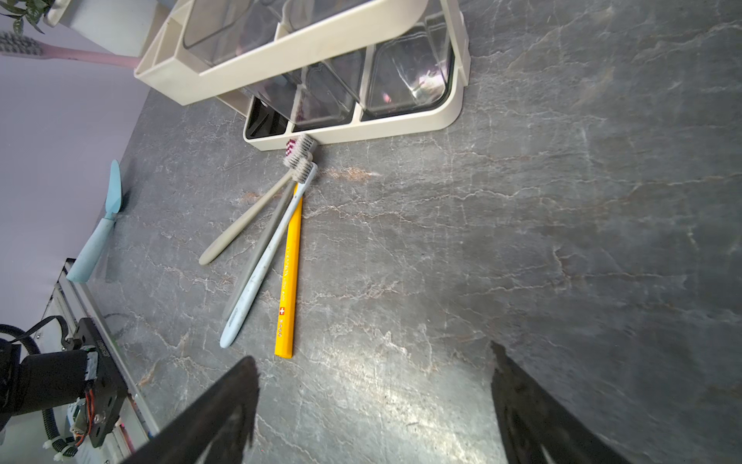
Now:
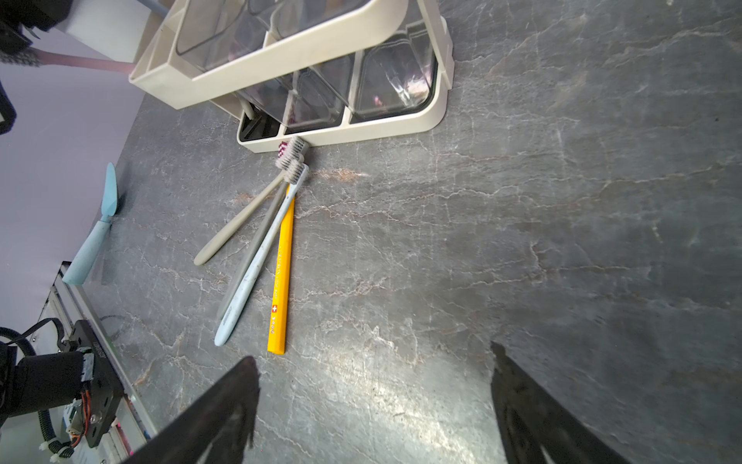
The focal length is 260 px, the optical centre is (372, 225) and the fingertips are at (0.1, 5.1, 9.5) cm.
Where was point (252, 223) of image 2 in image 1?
[258, 223]
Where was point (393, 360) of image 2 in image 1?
[406, 368]
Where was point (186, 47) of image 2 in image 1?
[193, 41]
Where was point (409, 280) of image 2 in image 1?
[422, 284]
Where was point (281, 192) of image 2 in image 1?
[288, 191]
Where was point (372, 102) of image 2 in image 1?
[382, 100]
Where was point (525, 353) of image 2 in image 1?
[547, 363]
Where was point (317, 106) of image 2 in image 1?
[326, 102]
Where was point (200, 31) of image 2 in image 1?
[208, 24]
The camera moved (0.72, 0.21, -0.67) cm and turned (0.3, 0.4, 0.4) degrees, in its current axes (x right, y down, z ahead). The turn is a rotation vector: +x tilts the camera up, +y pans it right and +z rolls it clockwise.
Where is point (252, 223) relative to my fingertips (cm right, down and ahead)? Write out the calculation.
In image 1: (258, 223)
Lens distortion: small
Corrected for the turn = (258, 223) rotated by (-0.3, -0.4, -0.4) degrees = (256, 225)
Shift in x = 256 - 252 = 4 px, too small to triangulate
Depth ≈ 27.8 cm
Right of the camera = (x - centre x) × depth / focal length = (252 - 372) × 27.8 / 260 = -12.8 cm
Down from the camera = (y - centre y) × depth / focal length = (223 - 225) × 27.8 / 260 = -0.2 cm
Offset = (right, down, depth) - fingertips = (-12.8, -0.2, 27.8) - (0.1, 5.1, 9.5) = (-12.9, -5.3, 18.3) cm
Between the fingers? no
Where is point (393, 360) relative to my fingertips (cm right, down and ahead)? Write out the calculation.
In image 1: (406, 368)
Lens distortion: small
Corrected for the turn = (406, 368) rotated by (-0.3, -0.4, -0.4) degrees = (405, 369)
Shift in x = 405 - 393 = 12 px
Pixels from centre = 405 - 372 = 33 px
Depth = (focal length × move right - pixels from centre × move ahead) / shift = (260 × 0.72 - 33 × (-0.67)) / 12 = (187.2 - (-22.11)) / 12 = 209.31 / 12 = 17.4 cm
Right of the camera ≈ 1.4 cm
Down from the camera ≈ 8.4 cm
Offset = (right, down, depth) - fingertips = (1.4, 8.4, 17.4) - (0.1, 5.1, 9.5) = (1.3, 3.3, 7.9) cm
Between the fingers? no
